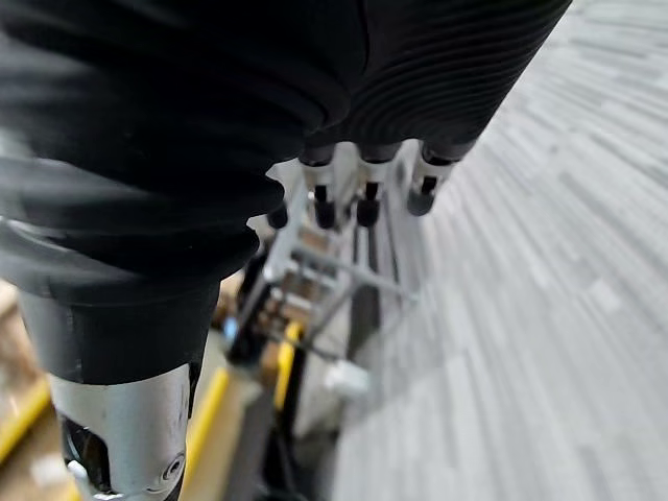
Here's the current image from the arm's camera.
The segment joining the surface at x=159, y=436 and the surface at x=434, y=176 has a length of 12.8 cm.
The surface at x=434, y=176 is at a depth of 13.2 cm.
The surface at x=434, y=312 lies at roughly 120.6 cm from the camera.
The surface at x=664, y=64 is farther from the camera than the surface at x=159, y=436 by 66.2 cm.
Compared with the surface at x=628, y=284, the surface at x=442, y=284 is farther from the lens by 59.3 cm.
